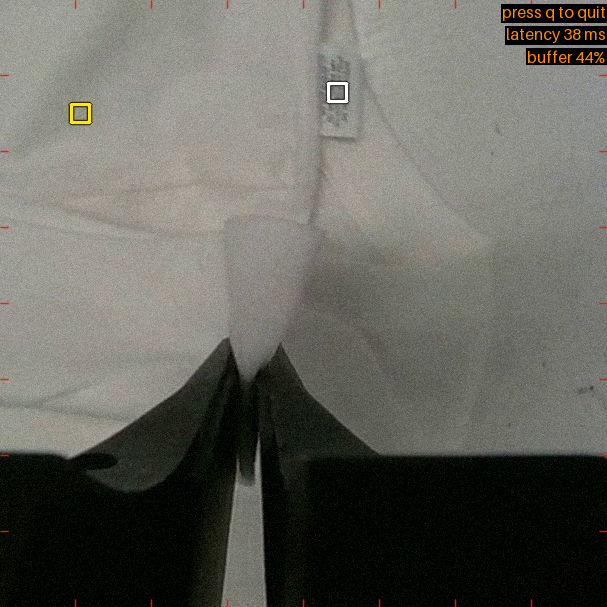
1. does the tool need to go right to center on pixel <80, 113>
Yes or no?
no
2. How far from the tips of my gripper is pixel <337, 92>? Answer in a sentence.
That's about 106 mm.
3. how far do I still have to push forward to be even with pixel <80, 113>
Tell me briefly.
About 99 mm.
